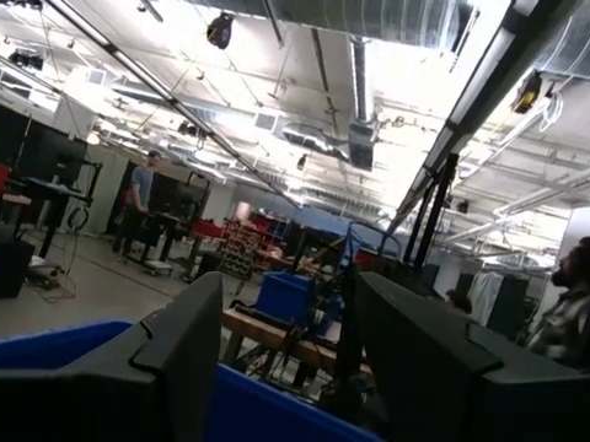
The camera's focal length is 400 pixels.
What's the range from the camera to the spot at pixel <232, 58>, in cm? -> ~436.0 cm
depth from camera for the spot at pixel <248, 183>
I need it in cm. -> ~623.5 cm
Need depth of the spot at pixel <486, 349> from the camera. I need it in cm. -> ~6.7 cm
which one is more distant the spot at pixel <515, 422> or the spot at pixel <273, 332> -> the spot at pixel <273, 332>
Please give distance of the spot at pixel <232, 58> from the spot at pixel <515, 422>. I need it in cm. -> ~473.3 cm
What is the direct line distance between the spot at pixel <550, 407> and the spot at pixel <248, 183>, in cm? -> ~626.4 cm
